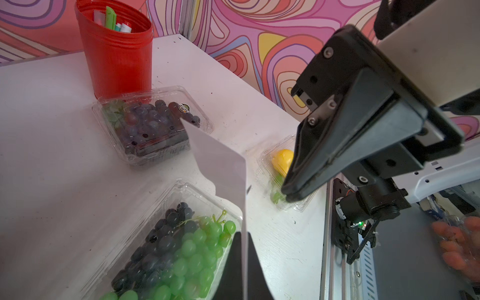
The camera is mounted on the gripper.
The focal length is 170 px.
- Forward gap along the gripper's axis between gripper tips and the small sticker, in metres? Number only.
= 0.272
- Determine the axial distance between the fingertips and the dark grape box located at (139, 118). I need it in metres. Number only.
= 0.216
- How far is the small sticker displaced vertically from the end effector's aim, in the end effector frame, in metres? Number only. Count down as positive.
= -0.002
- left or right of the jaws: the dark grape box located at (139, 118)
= left
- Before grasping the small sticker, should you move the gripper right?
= no
